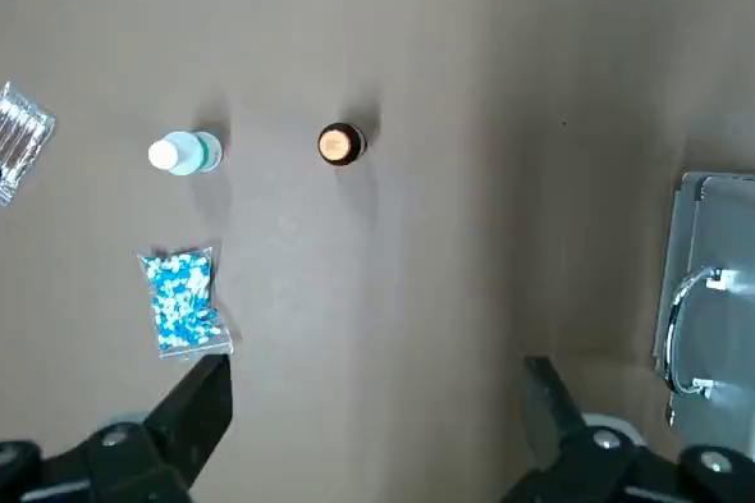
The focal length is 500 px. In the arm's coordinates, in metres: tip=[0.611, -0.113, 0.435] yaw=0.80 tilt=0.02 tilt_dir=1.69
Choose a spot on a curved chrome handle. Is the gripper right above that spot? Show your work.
Curved chrome handle: at (709, 273)
Spot straight below the gripper: (400, 206)
Error right in the picture: about 0.256 m
Error up in the picture: about -0.034 m
Picture right, in the arm's axes = (cos(yaw), sin(yaw)) = (cos(0.80), sin(0.80)) = (0.697, 0.717)
Picture up, in the arm's axes = (-sin(yaw), cos(yaw)) = (-0.717, 0.697)
Move = error right * picture right + error up * picture up = 0.256 * (0.697, 0.717) + (-0.034) * (-0.717, 0.697) = (0.203, 0.160) m
New position = tip + move = (0.611, -0.113) + (0.203, 0.160) = (0.814, 0.047) m
Length of the move = sqrt(0.203^2 + 0.160^2) = 0.258 m
Lined up (within 0.02 m)? 0.258 >= 0.02, so no
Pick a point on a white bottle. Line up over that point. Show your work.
White bottle: at (183, 154)
Spot straight below the gripper: (400, 206)
Error right in the picture: about -0.218 m
Error up in the picture: about 0.063 m
Picture right, in the arm's axes = (cos(yaw), sin(yaw)) = (cos(0.80), sin(0.80)) = (0.697, 0.717)
Picture up, in the arm's axes = (-sin(yaw), cos(yaw)) = (-0.717, 0.697)
Move = error right * picture right + error up * picture up = -0.218 * (0.697, 0.717) + 0.063 * (-0.717, 0.697) = (-0.197, -0.112) m
New position = tip + move = (0.611, -0.113) + (-0.197, -0.112) = (0.414, -0.225) m
Length of the move = sqrt((-0.197)^2 + (-0.112)^2) = 0.227 m
Lined up already (within 0.02 m)? 0.227 >= 0.02, so no
